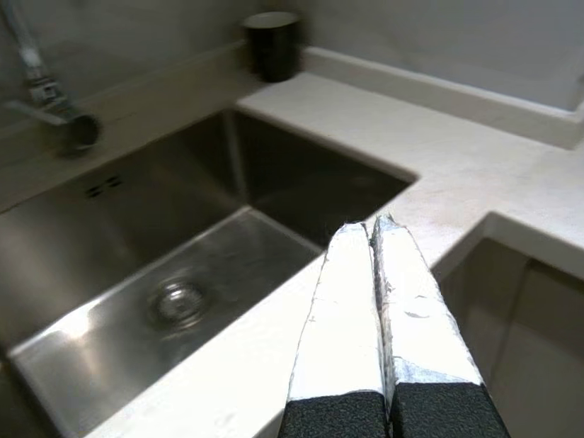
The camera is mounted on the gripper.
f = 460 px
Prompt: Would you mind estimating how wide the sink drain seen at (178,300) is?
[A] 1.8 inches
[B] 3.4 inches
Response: B

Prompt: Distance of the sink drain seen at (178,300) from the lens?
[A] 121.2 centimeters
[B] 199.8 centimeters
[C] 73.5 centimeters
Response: C

